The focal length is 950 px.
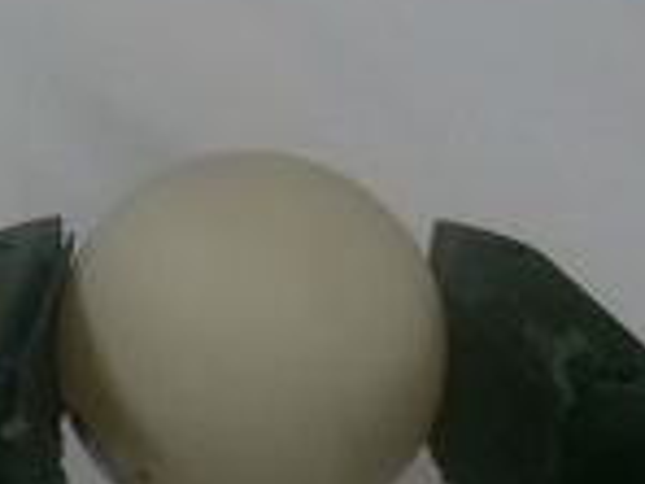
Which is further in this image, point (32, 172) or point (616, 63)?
point (616, 63)

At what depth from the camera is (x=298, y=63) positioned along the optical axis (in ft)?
0.90

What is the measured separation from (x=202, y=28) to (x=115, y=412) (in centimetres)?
20.3

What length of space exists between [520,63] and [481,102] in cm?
2.0

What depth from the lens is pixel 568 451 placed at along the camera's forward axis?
7.6 cm

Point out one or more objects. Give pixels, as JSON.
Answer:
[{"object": "cream-white ball", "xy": [246, 342]}]

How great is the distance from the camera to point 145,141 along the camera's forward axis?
25.0 centimetres

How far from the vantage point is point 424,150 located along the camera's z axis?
26.9 cm

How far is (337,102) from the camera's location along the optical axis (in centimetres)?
27.0

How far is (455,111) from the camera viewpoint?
27.8 cm

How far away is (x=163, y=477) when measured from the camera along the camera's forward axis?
0.280ft

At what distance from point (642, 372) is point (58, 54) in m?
0.21

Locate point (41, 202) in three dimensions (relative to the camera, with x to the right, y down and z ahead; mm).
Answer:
(-72, -10, 236)

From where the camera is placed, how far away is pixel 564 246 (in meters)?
0.27

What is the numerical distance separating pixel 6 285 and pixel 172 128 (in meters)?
0.17

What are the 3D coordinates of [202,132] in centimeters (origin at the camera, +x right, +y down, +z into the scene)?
(-3.3, -3.0, 25.6)
